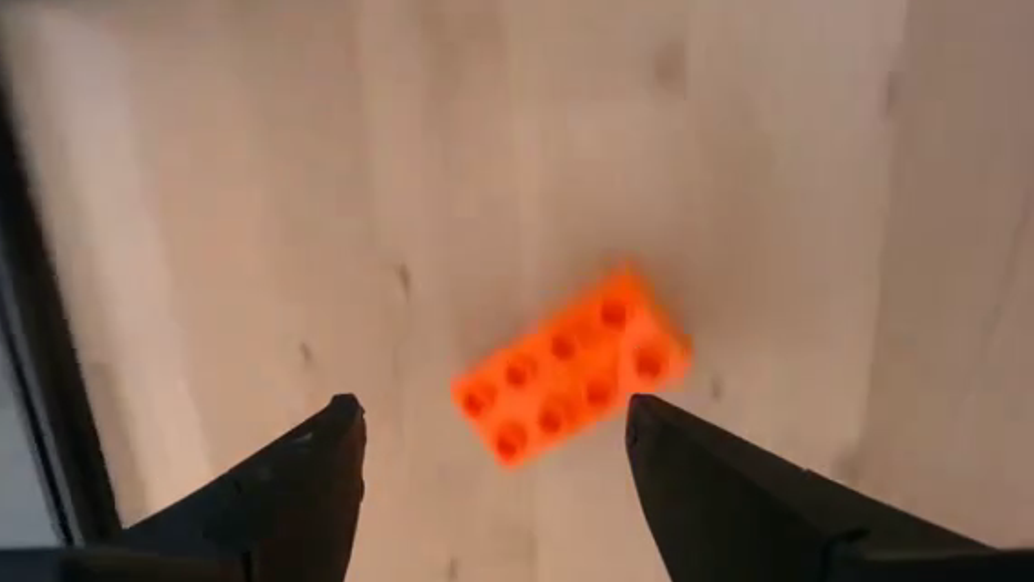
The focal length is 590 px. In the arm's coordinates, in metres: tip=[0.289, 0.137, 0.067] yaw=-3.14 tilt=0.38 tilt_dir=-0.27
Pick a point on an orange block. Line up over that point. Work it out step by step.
Orange block: at (571, 363)
Going straight down, the gripper lands at: (568, 341)
Gap right in the picture ≈ 0.001 m
Gap up in the picture ≈ -0.006 m
Picture right, in the arm's axes = (cos(yaw), sin(yaw)) = (cos(-3.14), sin(-3.14)) = (-1.000, -0.002)
Picture up, in the arm's axes = (-sin(yaw), cos(yaw)) = (0.002, -1.000)
Move = gap right * picture right + gap up * picture up = 0.001 * (-1.000, -0.002) + (-0.006) * (0.002, -1.000) = (-0.001, 0.006) m
Target = tip + move = (0.289, 0.137) + (-0.001, 0.006) = (0.288, 0.143) m
Distance to move = sqrt((-0.001)^2 + 0.006^2) = 0.006 m
Lined up already (within 0.02 m)? 0.006 < 0.02, so yes
